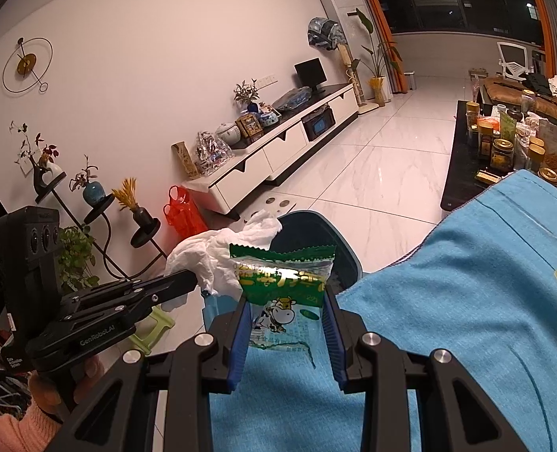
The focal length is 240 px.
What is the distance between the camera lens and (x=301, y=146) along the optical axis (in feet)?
6.30

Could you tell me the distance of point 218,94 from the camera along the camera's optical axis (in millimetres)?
1658

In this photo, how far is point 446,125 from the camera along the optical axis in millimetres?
1711

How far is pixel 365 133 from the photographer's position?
81.95 inches

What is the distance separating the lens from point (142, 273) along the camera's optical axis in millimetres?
1493

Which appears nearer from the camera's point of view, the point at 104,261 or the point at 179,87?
the point at 104,261

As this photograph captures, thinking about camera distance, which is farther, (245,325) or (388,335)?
(388,335)

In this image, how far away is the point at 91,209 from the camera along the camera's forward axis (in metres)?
1.15

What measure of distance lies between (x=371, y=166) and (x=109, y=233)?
178.4cm

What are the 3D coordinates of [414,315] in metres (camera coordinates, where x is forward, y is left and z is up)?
(0.140, -0.093, -0.061)

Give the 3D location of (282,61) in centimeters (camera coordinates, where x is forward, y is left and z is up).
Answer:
(200.0, -3.0, 162.8)

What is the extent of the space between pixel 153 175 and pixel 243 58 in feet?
4.11

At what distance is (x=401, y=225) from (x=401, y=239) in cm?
9.9

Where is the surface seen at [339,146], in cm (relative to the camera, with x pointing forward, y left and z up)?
(202.8, -53.5, 70.8)

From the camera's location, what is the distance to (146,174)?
4.676 feet

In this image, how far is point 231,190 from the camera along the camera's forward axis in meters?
1.58

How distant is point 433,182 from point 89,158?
2.12m

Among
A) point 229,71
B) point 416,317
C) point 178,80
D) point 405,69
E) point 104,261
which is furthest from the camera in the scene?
point 405,69

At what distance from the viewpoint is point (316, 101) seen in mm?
1976

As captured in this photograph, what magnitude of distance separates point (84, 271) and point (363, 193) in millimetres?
1744

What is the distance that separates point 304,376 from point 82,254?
139.2 centimetres

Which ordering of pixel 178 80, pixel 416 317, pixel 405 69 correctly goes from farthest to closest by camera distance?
1. pixel 405 69
2. pixel 178 80
3. pixel 416 317

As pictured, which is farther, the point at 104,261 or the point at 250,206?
the point at 250,206
